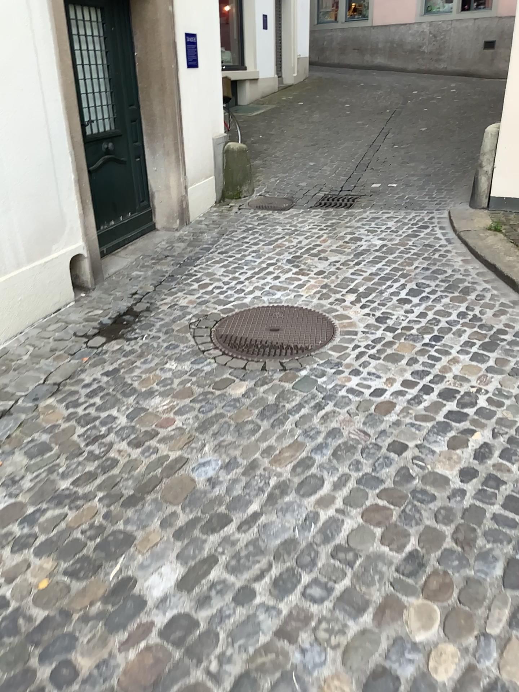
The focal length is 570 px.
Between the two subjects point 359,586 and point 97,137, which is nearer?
point 359,586

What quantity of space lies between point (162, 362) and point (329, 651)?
1.81 meters

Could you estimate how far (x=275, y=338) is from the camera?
3207 mm

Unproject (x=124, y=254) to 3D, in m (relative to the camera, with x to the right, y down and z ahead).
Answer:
(-1.08, -0.68, 4.64)

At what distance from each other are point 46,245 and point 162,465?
187 cm

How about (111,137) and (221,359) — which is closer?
(221,359)

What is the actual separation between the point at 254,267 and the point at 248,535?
265 cm

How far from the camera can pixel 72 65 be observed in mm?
4117

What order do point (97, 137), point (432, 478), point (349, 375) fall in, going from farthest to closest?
point (97, 137) → point (349, 375) → point (432, 478)

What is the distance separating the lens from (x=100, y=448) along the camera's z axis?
2.37 m

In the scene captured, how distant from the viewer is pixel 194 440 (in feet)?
7.87

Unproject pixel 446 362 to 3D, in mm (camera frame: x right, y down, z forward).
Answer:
(943, 120, 2885)

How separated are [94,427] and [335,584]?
1285 mm

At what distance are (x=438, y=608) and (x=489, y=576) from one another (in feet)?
0.69

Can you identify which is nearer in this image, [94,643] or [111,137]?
[94,643]

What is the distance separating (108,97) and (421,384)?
3325 millimetres

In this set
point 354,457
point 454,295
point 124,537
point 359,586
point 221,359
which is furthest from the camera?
point 454,295

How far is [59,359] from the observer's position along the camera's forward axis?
308 centimetres

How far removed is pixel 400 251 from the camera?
14.5ft

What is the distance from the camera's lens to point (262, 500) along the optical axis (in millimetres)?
2051

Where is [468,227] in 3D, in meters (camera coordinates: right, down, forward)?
(1.74, -0.92, 4.77)

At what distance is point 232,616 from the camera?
162 cm

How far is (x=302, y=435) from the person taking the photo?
7.87 feet
